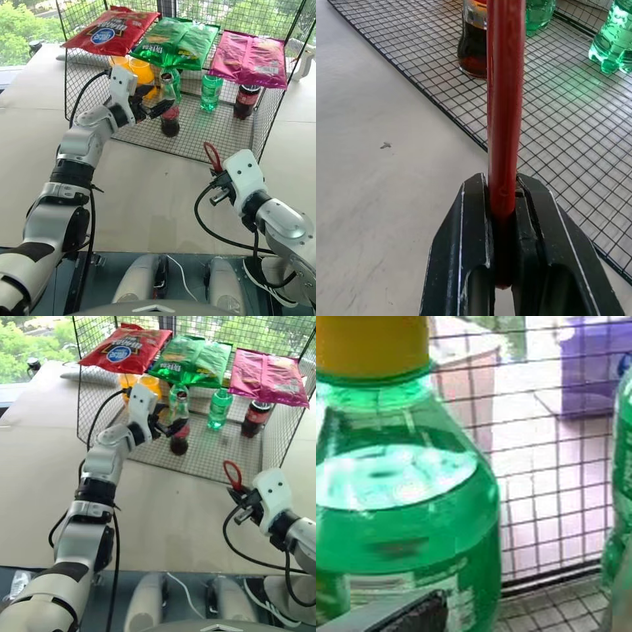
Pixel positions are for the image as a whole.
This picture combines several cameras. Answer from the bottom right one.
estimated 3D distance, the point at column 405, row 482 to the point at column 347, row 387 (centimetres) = 3
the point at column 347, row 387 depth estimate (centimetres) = 17
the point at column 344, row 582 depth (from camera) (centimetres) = 18
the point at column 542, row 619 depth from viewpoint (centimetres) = 31
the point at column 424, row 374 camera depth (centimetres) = 18
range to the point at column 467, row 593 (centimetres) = 20
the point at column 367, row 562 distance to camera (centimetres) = 18
